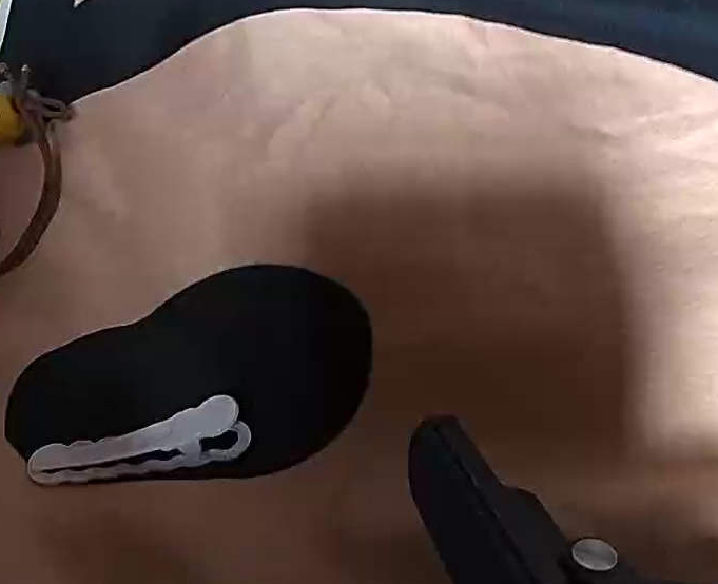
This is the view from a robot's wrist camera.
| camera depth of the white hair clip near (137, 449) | 14.8 centimetres |
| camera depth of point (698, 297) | 12.5 centimetres |
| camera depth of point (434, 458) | 10.5 centimetres |
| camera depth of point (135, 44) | 19.9 centimetres |
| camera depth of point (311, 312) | 15.5 centimetres |
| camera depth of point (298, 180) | 16.6 centimetres |
